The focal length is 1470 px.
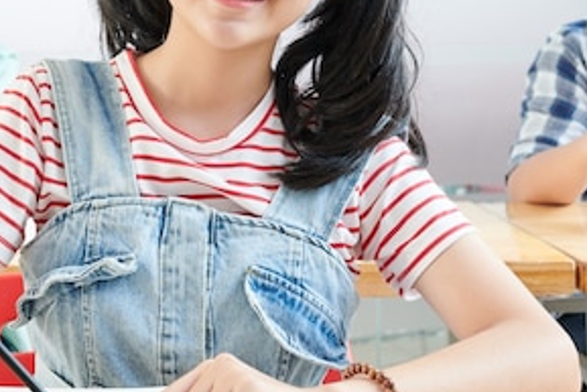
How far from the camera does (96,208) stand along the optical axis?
1391 mm

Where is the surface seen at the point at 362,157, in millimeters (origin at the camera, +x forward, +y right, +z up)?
(1482, 69, 39)

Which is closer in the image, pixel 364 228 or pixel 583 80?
pixel 364 228

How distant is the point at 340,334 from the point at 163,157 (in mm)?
249

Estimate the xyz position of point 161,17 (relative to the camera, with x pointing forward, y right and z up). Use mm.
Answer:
(1660, -149, 202)

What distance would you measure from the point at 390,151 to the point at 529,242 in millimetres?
851

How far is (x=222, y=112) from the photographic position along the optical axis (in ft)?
5.03

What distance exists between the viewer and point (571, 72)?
9.49 ft

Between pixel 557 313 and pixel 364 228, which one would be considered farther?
pixel 557 313

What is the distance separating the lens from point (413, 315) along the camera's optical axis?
4.35 meters

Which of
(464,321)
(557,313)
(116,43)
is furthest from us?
(557,313)

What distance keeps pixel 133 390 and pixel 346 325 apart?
1.01ft

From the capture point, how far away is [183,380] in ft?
3.59

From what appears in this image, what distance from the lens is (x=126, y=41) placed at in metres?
1.66

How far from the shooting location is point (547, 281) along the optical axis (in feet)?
6.96

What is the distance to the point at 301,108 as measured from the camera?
5.06 ft

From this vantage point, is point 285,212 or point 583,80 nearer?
point 285,212

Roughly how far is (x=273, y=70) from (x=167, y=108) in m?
0.13

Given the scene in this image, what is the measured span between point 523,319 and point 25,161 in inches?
19.6

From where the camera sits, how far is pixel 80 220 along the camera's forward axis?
1389 millimetres

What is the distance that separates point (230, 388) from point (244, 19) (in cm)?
50

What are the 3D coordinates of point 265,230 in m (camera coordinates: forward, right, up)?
(1.40, -0.03, -0.03)

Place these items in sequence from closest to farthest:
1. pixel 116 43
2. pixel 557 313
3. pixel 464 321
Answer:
pixel 464 321 → pixel 116 43 → pixel 557 313
